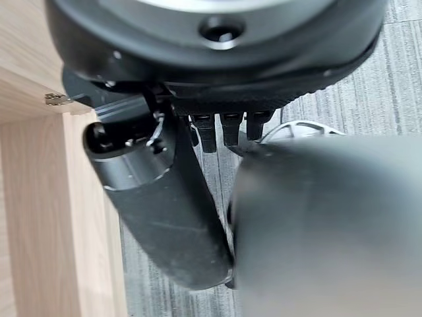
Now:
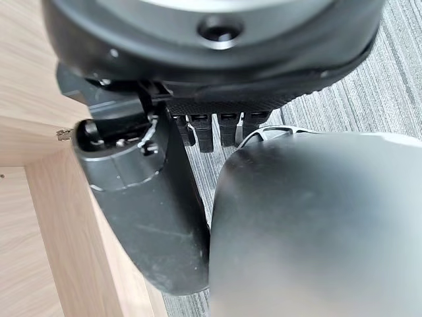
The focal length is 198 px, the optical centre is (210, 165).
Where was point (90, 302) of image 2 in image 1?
[46, 282]
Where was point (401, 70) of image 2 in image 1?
[397, 107]
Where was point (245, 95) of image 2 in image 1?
on the gripper
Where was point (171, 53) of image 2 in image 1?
moved
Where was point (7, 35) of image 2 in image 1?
out of view
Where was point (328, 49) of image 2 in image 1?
on the gripper
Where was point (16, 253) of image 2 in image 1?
out of view
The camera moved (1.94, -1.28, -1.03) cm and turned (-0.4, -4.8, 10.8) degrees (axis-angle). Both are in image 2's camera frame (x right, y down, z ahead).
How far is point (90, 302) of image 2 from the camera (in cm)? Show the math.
In image 1: (46, 282)
Lens distortion: small
With the camera's turn undone = (46, 282) rotated by (0.4, 4.8, -10.8) degrees = (95, 299)
Shift in x = 95 - 90 = 5 px, too small to triangulate
Depth by eye ≈ 60.1 cm
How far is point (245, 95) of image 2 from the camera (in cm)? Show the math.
In image 1: it moves with the camera, so can't triangulate
Depth by eye ≈ 6.3 cm
